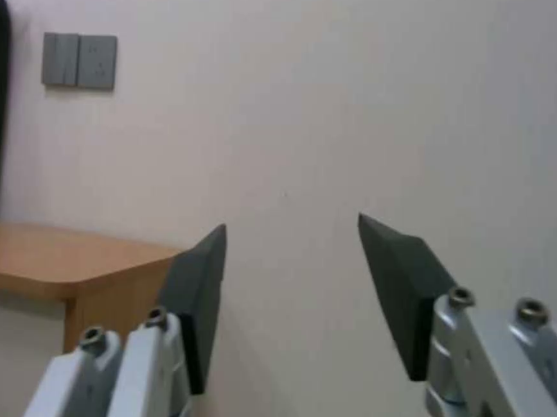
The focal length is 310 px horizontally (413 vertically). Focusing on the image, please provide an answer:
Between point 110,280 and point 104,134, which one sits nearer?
point 110,280

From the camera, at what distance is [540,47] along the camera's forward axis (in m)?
0.590

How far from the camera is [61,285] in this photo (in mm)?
319

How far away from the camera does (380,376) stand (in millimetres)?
640

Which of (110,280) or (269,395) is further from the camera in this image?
(269,395)

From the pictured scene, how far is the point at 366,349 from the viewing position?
2.106 feet

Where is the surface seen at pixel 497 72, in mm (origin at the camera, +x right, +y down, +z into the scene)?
(418, -196, 601)

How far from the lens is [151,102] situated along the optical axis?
2.256ft

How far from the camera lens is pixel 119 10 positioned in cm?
69.3

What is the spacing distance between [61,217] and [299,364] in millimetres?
603

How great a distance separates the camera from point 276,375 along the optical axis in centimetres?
66.6

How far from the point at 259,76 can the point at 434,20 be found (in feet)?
1.161

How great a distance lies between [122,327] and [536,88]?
77.8 cm

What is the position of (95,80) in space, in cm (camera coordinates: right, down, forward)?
(-41.9, -22.0, 69.9)

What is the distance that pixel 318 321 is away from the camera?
65.2 cm

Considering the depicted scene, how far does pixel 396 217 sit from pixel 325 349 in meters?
0.251

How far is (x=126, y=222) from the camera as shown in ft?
2.287

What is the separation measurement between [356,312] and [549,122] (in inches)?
17.76

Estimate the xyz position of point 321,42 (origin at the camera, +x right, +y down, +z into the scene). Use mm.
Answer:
(88, -256, 644)

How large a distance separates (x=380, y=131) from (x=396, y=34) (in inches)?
5.78
